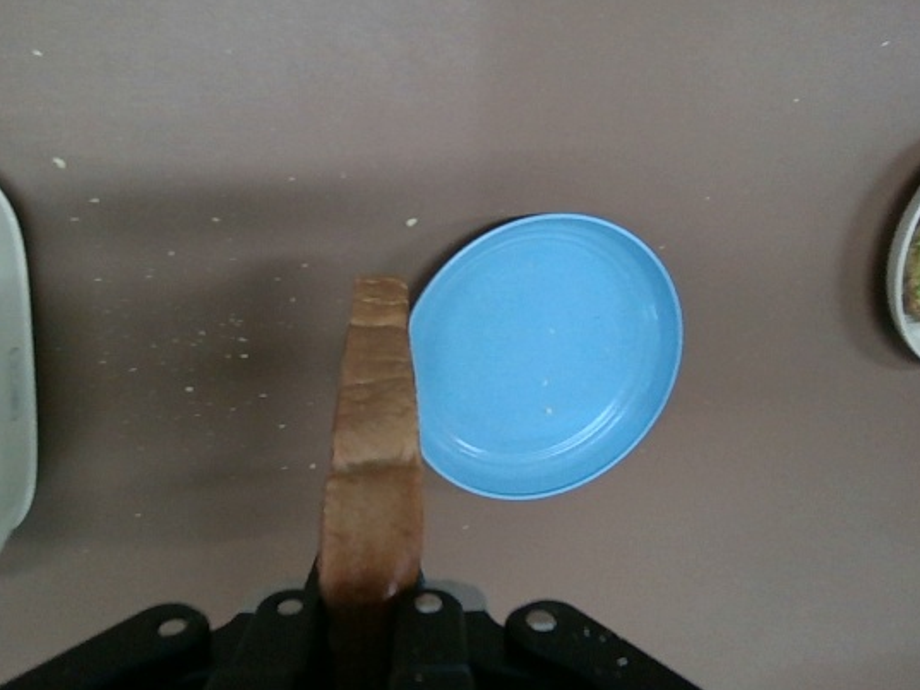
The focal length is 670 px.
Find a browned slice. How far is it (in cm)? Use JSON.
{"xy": [370, 524], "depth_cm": 11.9}
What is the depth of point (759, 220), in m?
0.468
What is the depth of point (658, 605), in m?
0.553
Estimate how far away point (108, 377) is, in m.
0.390
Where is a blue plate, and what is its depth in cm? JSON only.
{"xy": [547, 333], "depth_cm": 44.6}
